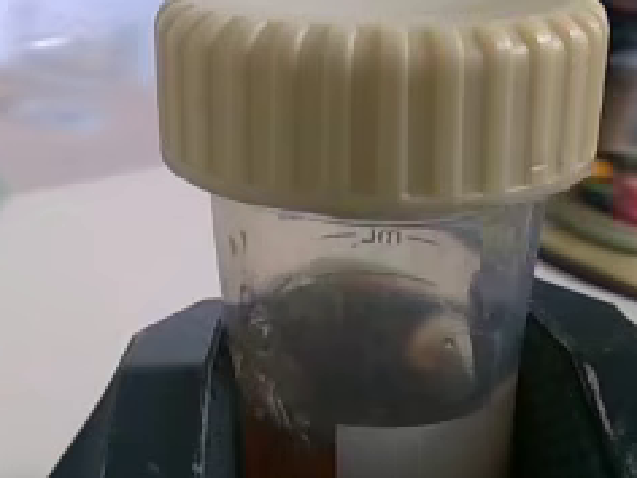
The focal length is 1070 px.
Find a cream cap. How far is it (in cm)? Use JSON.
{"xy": [349, 85], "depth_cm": 6.7}
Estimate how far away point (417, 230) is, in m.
0.072
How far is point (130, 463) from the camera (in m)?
0.070
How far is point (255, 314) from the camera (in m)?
0.080
